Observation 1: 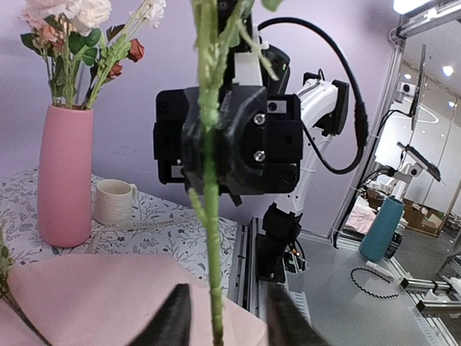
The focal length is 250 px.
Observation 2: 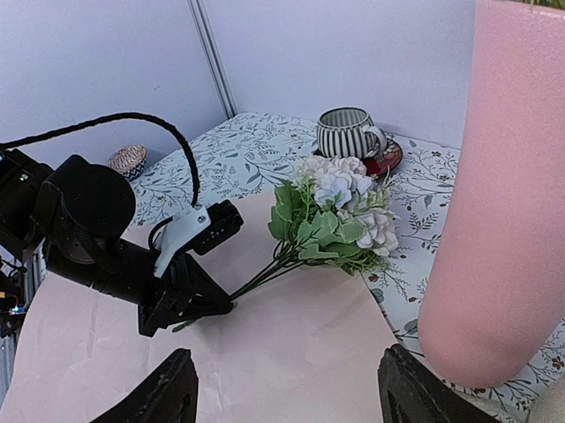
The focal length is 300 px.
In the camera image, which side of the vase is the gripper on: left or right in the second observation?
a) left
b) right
a
